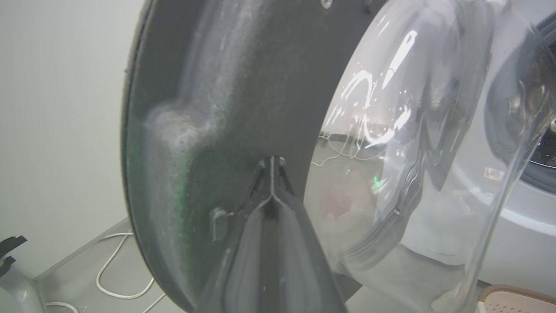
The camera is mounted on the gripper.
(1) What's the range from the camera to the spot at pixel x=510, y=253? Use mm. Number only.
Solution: 430
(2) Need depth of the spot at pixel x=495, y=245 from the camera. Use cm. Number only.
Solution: 44.1
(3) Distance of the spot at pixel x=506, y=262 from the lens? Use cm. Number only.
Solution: 44.3
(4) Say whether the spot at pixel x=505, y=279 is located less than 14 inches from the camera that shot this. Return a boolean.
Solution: false
